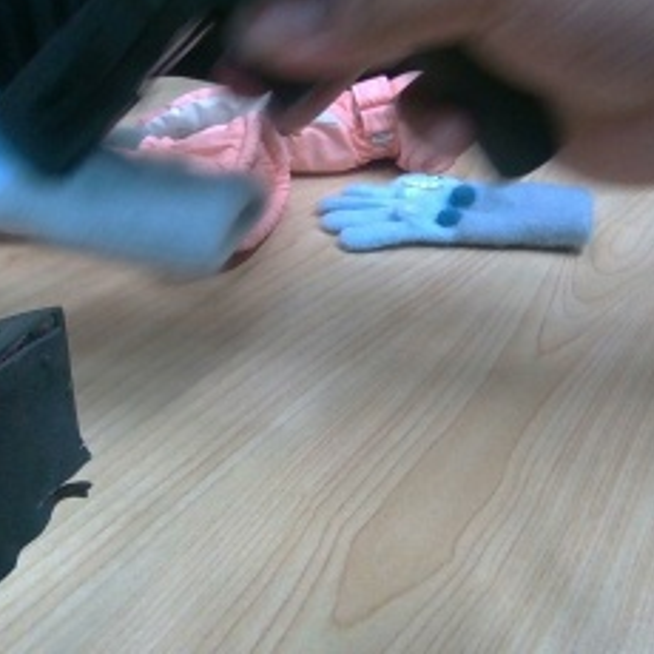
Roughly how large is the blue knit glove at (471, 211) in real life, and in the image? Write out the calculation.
True span: about 13.3 cm
Endpoints: (319, 211), (590, 211)
Span in the image = 590 - 319 = 271 px
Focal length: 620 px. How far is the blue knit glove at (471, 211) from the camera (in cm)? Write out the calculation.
Depth = focal length * true span / span in the image = 620 * 13.3 / 271 = 30.4 cm
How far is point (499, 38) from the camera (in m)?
0.138
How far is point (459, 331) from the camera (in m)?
0.235
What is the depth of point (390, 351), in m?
0.224
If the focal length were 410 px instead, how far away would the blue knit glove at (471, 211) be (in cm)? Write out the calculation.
Depth = focal length * true span / span in the image = 410 * 13.3 / 271 = 20.1 cm
